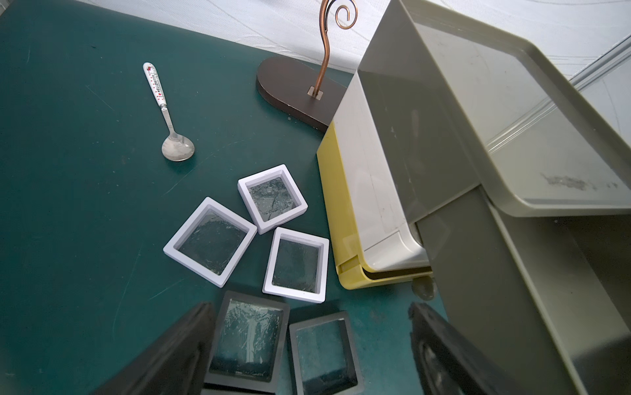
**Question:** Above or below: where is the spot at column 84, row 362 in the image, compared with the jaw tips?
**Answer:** The spot at column 84, row 362 appears below the jaw tips in the image.

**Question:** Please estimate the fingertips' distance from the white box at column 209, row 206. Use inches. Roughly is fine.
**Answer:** From the end effector fingertips to the white box at column 209, row 206 it is 8 in.

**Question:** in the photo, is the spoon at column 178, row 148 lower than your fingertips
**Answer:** No.

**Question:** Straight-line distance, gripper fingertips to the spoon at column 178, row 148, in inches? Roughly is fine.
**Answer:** The separation between the fingertips and the spoon at column 178, row 148 measures 11 in.

